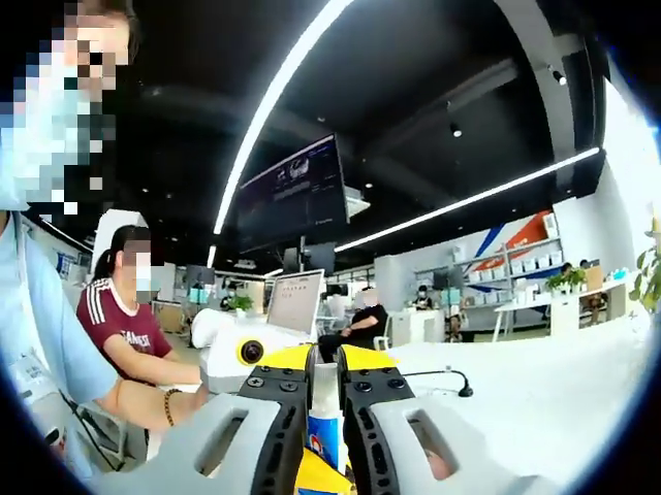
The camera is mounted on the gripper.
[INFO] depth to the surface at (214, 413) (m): 0.05
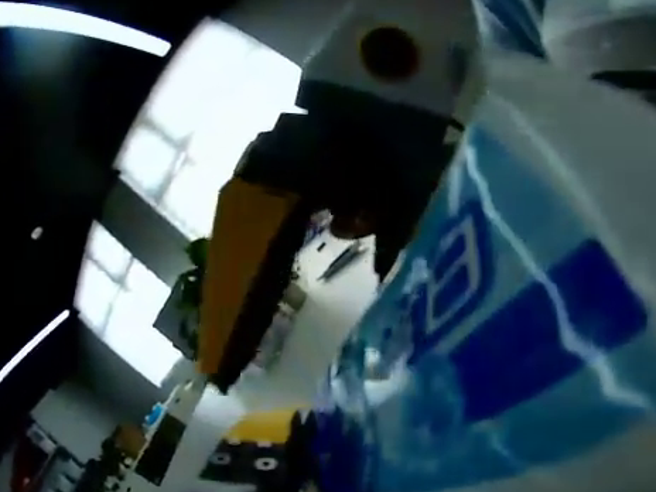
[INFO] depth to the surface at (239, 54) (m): 2.06
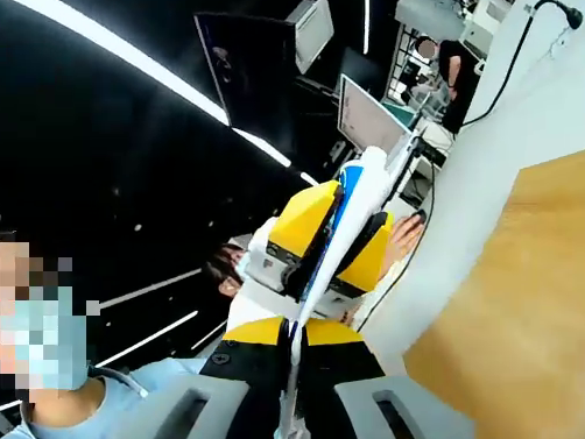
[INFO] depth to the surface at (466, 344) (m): 0.12
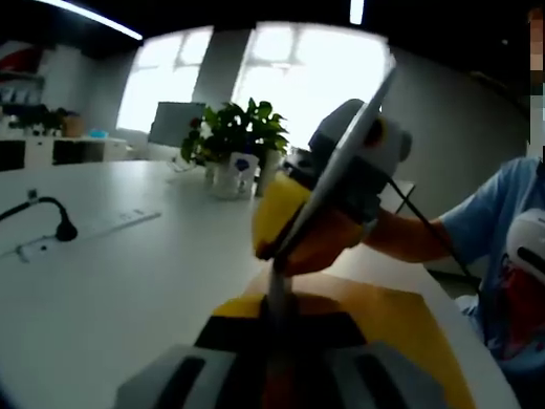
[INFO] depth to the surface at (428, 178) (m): 2.04
